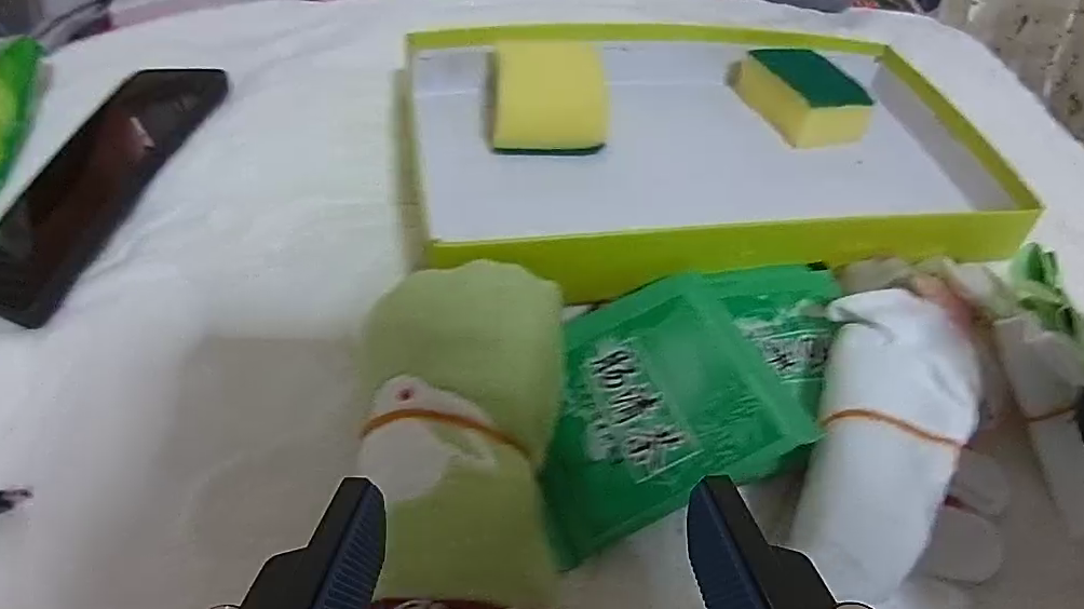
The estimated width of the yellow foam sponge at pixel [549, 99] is 4.7 cm.
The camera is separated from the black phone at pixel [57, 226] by 23.4 cm.
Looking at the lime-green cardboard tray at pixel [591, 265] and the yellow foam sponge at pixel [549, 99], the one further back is the yellow foam sponge.
